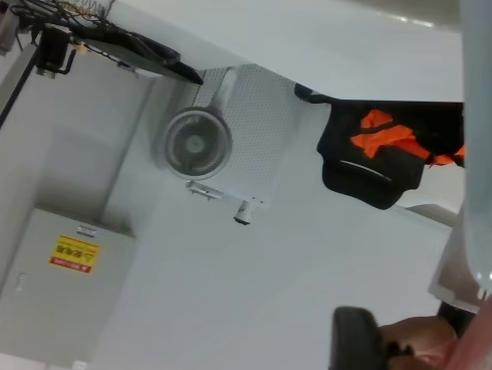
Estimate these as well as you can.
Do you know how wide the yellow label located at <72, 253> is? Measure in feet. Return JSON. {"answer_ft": 0.5}
